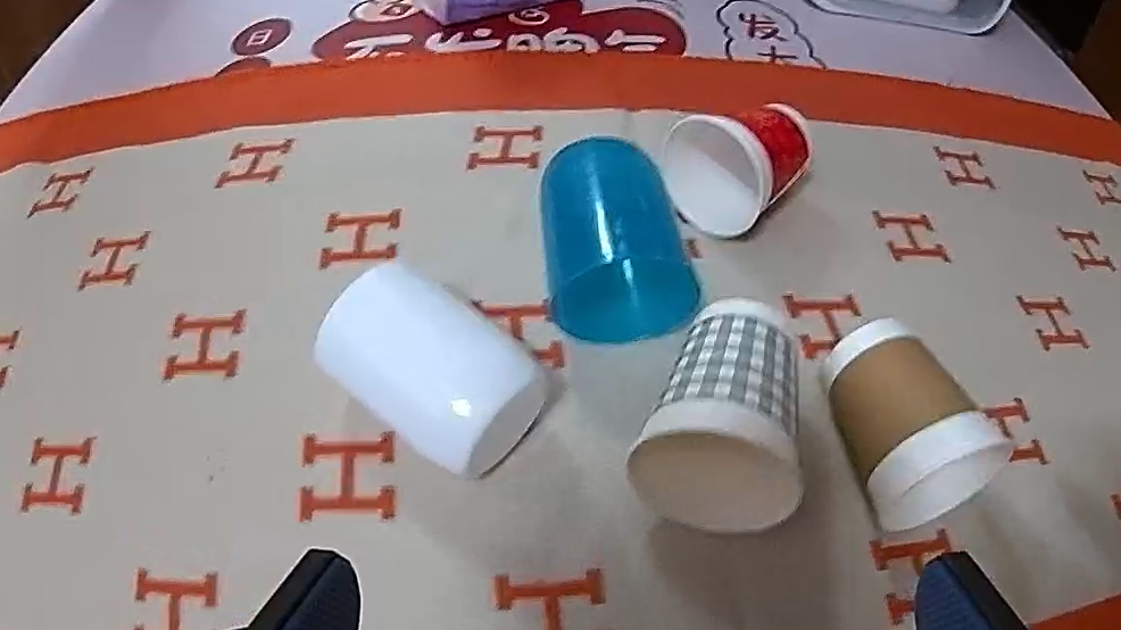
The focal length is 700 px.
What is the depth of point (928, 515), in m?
0.319
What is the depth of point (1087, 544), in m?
0.320
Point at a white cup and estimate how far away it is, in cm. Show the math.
Location: (428, 384)
Edge pixels: (385, 427), (478, 309)
Apparent span = sqrt((478 - 385)^2 + (427 - 309)^2) = 150 px
Physical span: about 6.5 cm
Depth = focal length * physical span / apparent span = 700 * 6.5 / 150 = 30.3 cm
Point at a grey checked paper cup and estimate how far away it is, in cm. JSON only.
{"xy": [723, 417], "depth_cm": 26.2}
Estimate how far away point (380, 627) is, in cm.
26.6
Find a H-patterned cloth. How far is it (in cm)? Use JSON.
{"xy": [63, 322], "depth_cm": 32.3}
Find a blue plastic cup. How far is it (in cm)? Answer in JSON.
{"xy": [613, 238], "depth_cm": 32.4}
